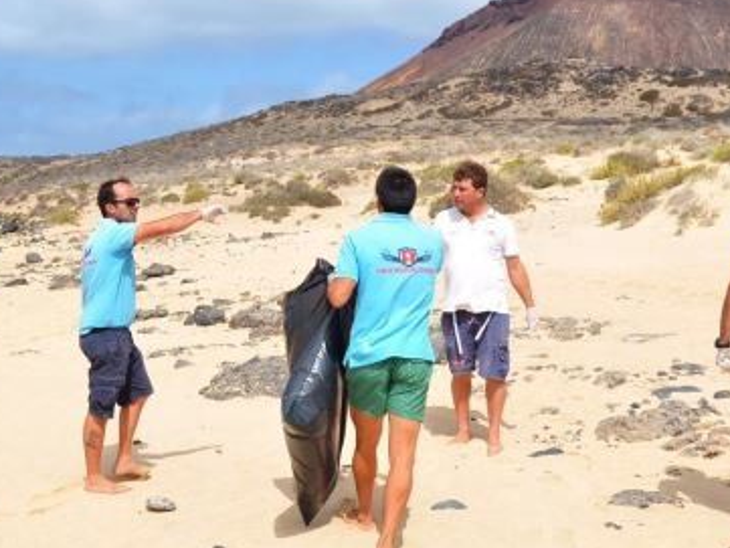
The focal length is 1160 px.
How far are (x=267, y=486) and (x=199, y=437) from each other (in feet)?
4.03

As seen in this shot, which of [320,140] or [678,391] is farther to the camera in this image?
[320,140]

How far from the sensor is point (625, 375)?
27.4 ft

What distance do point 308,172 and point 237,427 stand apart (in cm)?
2624

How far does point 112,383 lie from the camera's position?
599 centimetres

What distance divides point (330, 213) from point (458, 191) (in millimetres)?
17802

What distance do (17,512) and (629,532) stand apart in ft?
10.2

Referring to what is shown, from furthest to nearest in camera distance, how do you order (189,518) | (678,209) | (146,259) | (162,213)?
(162,213), (146,259), (678,209), (189,518)

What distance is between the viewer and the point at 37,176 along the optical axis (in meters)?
53.6

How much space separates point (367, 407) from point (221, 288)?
9698mm

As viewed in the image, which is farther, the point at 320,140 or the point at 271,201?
the point at 320,140

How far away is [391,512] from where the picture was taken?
16.0 feet

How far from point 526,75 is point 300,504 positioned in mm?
56211

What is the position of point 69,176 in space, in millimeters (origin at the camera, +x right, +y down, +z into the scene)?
(-12771, -4206, 49398)

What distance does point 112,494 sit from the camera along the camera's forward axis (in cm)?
617

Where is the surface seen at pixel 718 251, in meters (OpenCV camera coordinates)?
(4.20, -0.26, 14.18)

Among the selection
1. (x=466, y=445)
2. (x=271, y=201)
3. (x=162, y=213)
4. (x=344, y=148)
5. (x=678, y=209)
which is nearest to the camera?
(x=466, y=445)

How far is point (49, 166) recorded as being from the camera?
60261 millimetres

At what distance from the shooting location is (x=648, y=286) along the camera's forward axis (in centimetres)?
1282

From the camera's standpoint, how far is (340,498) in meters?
5.87

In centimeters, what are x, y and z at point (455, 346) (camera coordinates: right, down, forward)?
(51, 41, 663)

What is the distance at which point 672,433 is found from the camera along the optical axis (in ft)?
22.3
